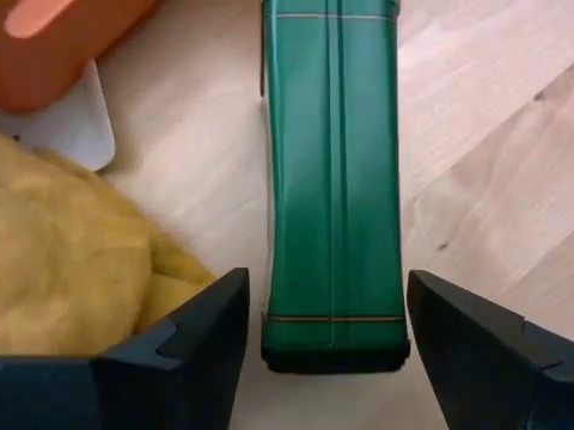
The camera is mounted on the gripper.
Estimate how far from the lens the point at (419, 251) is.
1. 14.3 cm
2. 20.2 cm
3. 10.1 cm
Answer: 1
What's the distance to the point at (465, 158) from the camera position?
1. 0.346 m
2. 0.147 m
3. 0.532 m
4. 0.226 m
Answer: 2
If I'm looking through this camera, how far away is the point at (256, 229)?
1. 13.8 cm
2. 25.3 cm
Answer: 1
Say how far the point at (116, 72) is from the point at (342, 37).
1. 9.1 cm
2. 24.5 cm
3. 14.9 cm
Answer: 1
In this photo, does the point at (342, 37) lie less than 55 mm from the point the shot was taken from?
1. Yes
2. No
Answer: 2
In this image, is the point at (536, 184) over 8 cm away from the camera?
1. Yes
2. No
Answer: 1
